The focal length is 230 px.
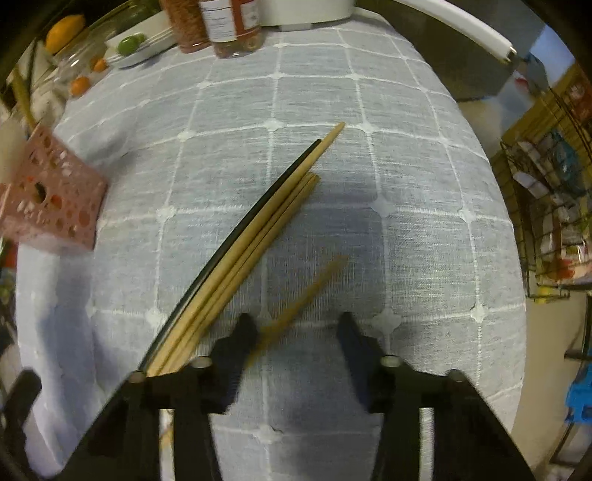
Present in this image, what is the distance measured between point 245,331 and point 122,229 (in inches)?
5.03

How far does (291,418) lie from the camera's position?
0.103 meters

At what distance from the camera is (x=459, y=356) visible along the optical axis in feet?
0.351

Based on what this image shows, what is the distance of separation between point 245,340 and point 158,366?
0.239 feet

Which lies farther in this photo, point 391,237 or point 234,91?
point 234,91

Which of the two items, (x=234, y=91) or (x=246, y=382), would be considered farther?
(x=234, y=91)

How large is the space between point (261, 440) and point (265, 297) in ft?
0.300

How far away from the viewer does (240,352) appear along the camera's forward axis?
8.3cm

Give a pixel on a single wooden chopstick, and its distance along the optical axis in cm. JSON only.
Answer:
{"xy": [304, 301], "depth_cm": 12.3}

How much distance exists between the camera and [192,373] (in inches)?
2.61

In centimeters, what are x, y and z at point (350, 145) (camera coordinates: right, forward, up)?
(3.9, 15.1, 6.9)

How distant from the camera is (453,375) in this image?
2.31 inches

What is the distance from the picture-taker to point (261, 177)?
0.478 feet

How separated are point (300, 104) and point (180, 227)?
0.132 m

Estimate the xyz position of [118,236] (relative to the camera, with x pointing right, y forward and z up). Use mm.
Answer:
(-135, 137, 6)

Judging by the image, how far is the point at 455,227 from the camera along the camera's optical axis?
133 millimetres

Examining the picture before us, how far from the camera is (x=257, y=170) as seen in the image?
14.7cm

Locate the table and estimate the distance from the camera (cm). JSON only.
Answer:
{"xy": [407, 166], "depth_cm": 14.6}
